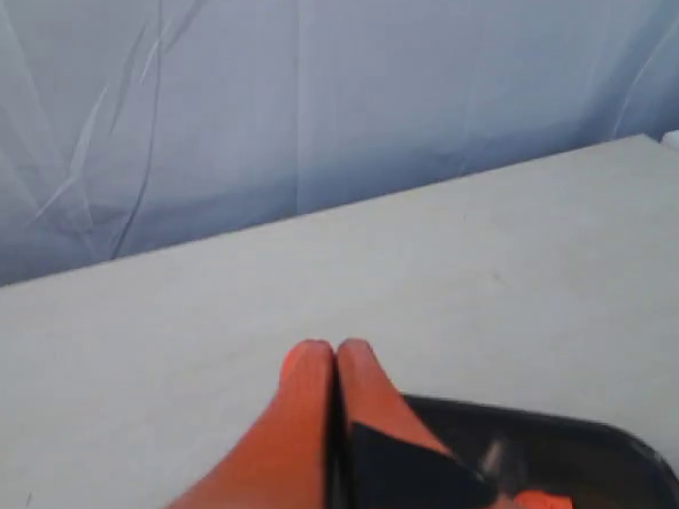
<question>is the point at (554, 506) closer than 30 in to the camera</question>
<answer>yes</answer>
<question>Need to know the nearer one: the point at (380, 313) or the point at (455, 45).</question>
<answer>the point at (380, 313)</answer>
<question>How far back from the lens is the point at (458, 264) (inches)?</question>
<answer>23.0 in</answer>
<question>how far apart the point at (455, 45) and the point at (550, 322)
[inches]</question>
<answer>12.5 in</answer>
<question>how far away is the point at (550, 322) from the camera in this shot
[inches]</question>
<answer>20.9 in</answer>
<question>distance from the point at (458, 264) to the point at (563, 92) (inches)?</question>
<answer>13.0 in</answer>
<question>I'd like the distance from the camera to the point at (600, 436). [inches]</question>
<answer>14.5 in</answer>
